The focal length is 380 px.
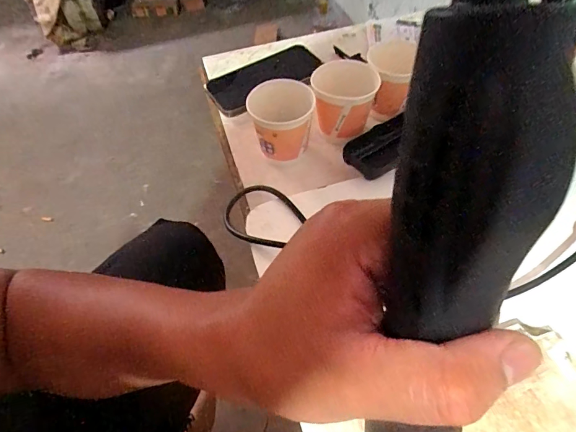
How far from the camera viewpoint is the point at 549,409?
26.4 centimetres

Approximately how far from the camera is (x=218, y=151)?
55.01 inches

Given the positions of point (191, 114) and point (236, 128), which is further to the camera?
point (191, 114)

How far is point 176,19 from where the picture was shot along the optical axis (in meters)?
2.025

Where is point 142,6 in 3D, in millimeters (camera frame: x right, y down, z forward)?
(-729, -1049, 1897)

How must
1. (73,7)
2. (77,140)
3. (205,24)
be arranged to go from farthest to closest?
1. (205,24)
2. (73,7)
3. (77,140)

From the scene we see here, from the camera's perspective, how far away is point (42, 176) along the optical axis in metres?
1.387

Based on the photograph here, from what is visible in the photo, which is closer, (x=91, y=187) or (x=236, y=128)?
(x=236, y=128)

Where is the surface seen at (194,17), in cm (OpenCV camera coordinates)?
(-51.6, -110.1, 209.8)

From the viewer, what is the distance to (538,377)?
27.8 cm

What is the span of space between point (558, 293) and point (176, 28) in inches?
87.52

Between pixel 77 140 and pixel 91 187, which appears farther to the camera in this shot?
pixel 77 140

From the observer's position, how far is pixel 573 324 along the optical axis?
1.009 feet

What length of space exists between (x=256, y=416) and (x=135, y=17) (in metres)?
1.945

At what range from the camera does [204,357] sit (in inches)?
6.83

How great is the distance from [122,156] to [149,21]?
948 millimetres

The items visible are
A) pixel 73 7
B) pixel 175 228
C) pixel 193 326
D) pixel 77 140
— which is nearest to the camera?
pixel 193 326

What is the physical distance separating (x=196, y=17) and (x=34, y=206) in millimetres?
1381

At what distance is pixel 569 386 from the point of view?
270mm

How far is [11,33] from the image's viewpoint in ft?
5.914

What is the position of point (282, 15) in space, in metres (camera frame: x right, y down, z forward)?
(-0.027, -1.035, 1.959)

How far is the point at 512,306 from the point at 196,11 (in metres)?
2.225

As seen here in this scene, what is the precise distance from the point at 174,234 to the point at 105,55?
5.106 ft
